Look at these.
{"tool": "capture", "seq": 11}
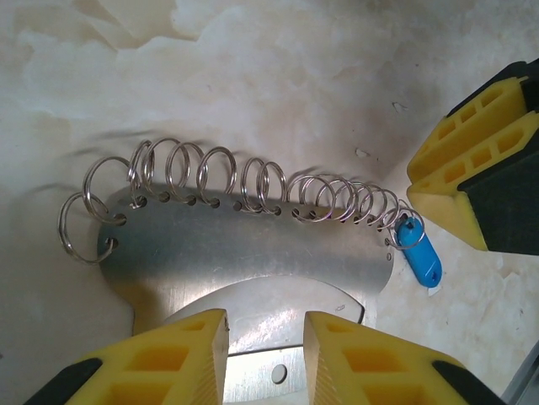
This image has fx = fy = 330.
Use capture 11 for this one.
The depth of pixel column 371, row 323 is 17.5 cm.
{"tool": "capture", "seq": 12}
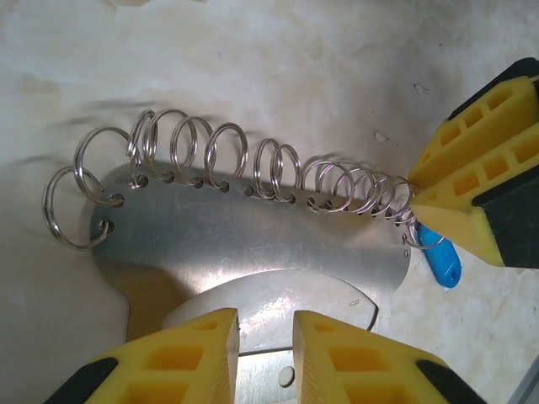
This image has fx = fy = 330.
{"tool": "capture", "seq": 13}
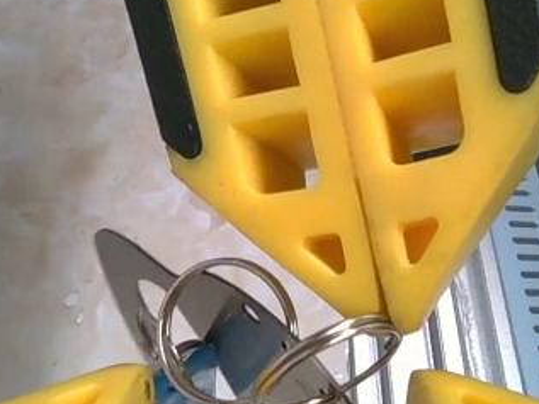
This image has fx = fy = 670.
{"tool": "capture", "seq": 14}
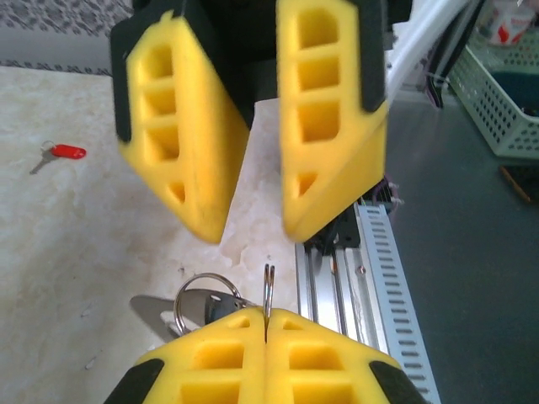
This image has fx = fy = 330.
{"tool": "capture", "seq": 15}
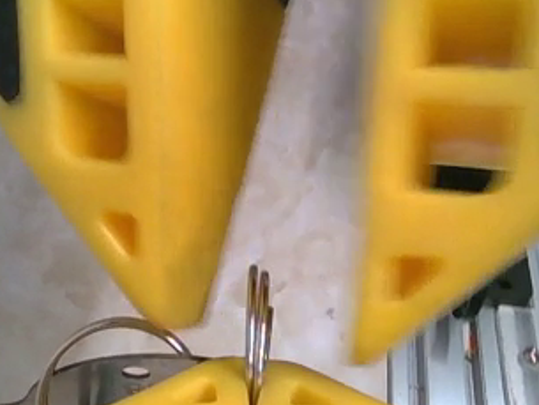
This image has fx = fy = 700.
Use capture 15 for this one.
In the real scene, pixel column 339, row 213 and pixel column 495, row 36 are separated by 36.4 cm, point to point.
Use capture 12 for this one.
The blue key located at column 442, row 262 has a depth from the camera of 18.4 cm.
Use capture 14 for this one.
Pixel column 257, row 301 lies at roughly 35.3 cm from the camera.
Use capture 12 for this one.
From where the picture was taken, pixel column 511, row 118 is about 13.3 cm away.
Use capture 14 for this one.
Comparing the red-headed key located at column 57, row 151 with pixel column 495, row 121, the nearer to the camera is the red-headed key located at column 57, row 151.
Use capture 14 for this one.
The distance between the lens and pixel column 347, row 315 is 35.1 cm.
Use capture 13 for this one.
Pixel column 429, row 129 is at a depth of 9.2 cm.
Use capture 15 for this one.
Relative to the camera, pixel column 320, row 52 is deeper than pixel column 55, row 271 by 13.9 cm.
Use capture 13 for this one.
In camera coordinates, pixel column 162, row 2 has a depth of 8.8 cm.
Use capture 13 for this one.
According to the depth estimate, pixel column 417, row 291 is 8.8 cm from the camera.
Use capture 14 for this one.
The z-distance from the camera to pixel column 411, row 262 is 40.3 cm.
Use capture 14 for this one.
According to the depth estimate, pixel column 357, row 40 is 7.7 cm from the camera.
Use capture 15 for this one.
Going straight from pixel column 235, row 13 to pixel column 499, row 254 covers 5.3 cm.
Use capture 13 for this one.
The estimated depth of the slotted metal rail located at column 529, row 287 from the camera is 37.7 cm.
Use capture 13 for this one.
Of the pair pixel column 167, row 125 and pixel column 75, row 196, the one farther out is pixel column 75, row 196.
